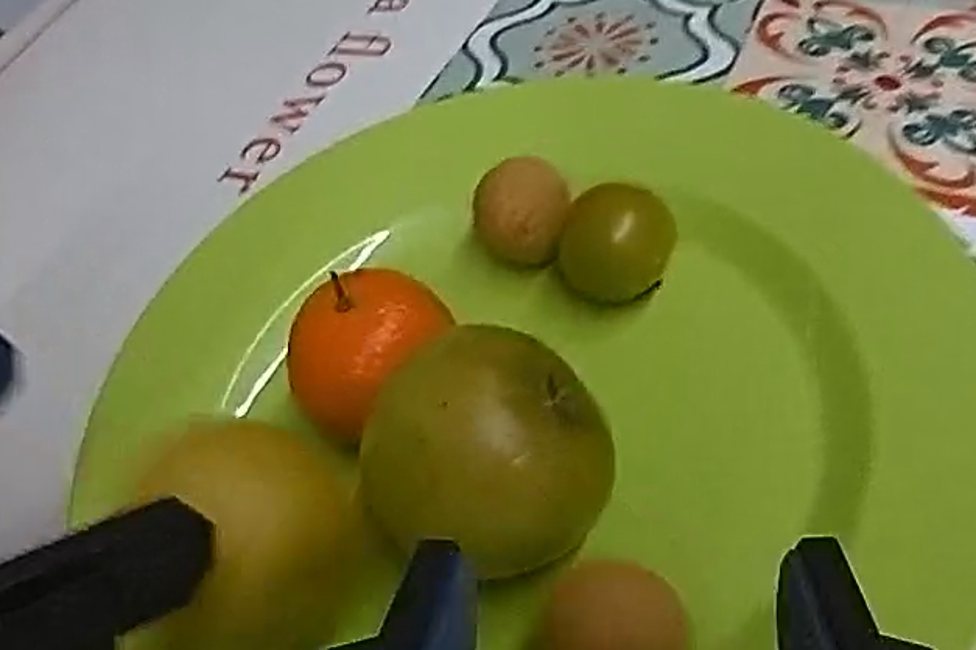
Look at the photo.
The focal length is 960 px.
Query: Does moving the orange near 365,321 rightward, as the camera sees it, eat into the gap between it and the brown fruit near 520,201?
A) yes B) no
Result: A) yes
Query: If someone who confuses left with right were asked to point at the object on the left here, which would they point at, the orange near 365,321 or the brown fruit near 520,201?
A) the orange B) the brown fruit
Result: B) the brown fruit
